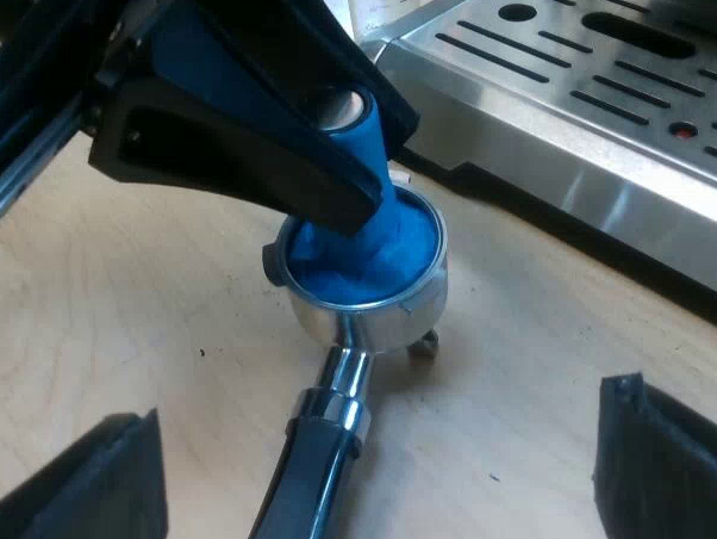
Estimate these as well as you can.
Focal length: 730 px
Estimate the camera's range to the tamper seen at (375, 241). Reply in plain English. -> Looking through the camera, the tamper seen at (375, 241) is about 23.4cm away.
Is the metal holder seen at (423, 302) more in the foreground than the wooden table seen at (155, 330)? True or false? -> True.
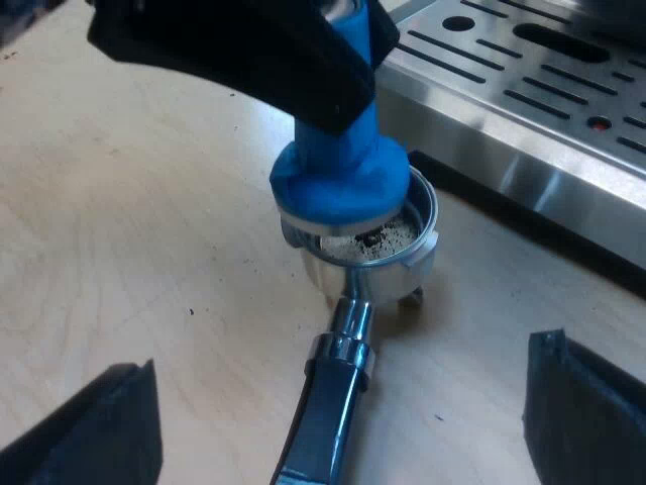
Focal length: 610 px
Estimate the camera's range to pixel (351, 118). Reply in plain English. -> Looking through the camera, pixel (351, 118) is about 18.7cm away.
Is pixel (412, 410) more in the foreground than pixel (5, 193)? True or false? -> True.
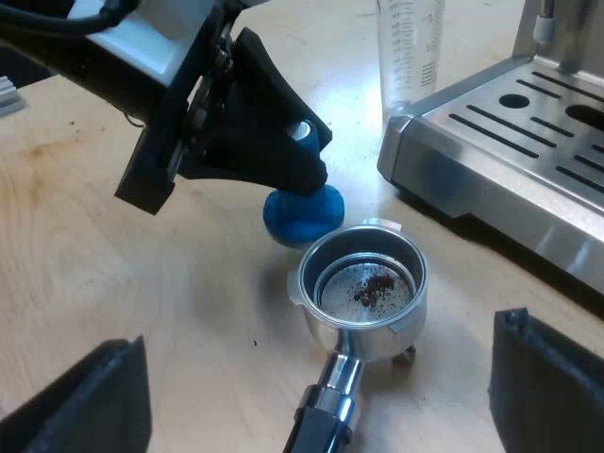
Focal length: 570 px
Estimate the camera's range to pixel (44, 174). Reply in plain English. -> Looking through the camera, pixel (44, 174) is about 46.5cm away.
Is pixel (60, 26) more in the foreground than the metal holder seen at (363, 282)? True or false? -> True.
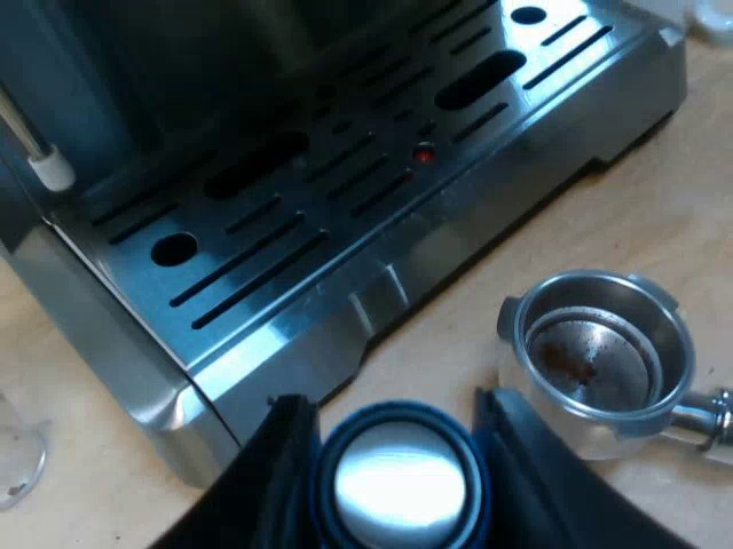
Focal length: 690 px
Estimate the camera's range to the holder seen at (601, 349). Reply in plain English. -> Looking through the camera, the holder seen at (601, 349) is about 25.0cm away.
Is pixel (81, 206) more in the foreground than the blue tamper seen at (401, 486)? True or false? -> False.
